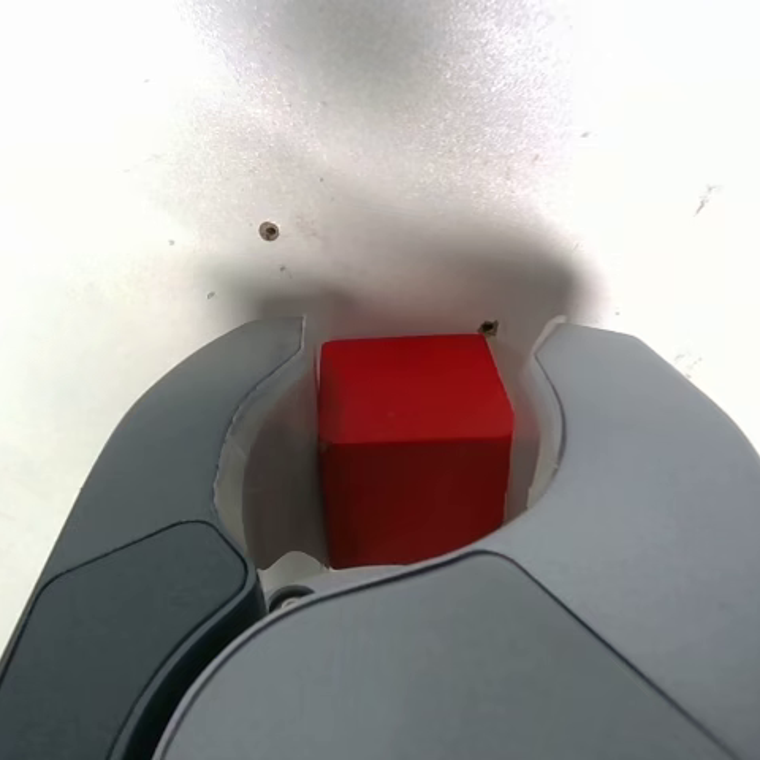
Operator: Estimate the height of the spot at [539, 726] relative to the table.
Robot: Measured up from the table, the spot at [539, 726] is at 10.8 cm.
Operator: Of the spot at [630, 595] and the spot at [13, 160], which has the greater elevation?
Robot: Of the spot at [630, 595] and the spot at [13, 160], the spot at [630, 595] is higher.
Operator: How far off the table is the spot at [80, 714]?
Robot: Measured up from the table, the spot at [80, 714] is at 10.5 cm.
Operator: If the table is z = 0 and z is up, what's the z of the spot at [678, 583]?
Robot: Measured up from the table, the spot at [678, 583] is at 9.4 cm.
